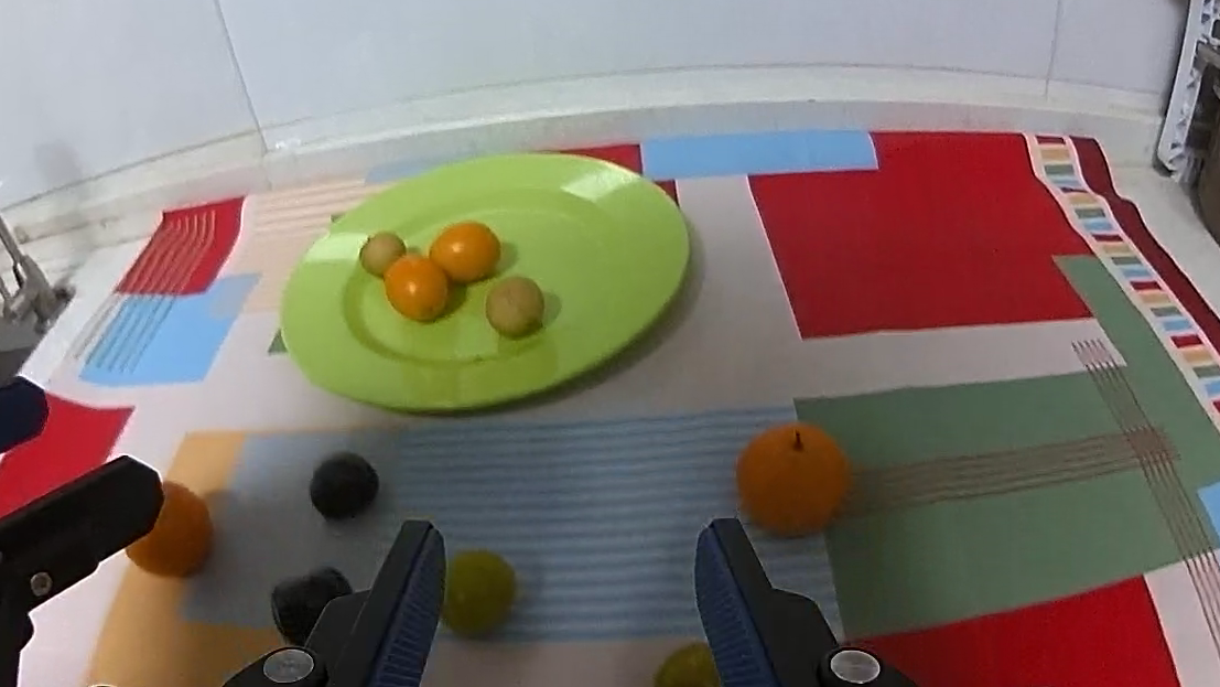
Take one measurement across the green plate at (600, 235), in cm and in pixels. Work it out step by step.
True span: about 21.5 cm
Edges: (282, 332), (686, 231)
Apparent span = sqrt((686 - 282)^2 + (332 - 231)^2) = 416 px
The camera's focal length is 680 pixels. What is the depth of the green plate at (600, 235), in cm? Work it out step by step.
Distance = focal length * true span / apparent span = 680 * 21.5 / 416 = 35.1 cm
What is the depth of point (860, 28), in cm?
38.0
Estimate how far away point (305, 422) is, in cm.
30.4
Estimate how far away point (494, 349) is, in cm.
31.8
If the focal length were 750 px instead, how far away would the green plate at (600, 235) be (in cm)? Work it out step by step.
Distance = focal length * true span / apparent span = 750 * 21.5 / 416 = 38.8 cm
